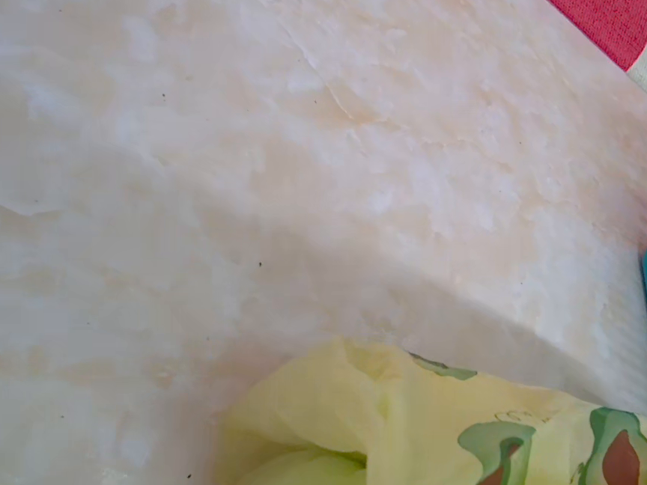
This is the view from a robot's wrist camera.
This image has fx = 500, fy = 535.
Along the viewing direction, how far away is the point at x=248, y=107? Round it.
The distance between the lens and the point at x=248, y=107 is 11 inches.

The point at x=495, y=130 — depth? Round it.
The distance from the camera to the point at x=495, y=130 is 15 inches.

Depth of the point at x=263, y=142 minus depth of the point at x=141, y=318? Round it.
The extra depth of the point at x=263, y=142 over the point at x=141, y=318 is 2 inches.

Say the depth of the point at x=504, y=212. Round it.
Along the camera's viewing axis, the point at x=504, y=212 is 14 inches out.

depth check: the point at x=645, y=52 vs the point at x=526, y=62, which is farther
Of the point at x=645, y=52 and the point at x=526, y=62, the more distant from the viewpoint is the point at x=645, y=52.

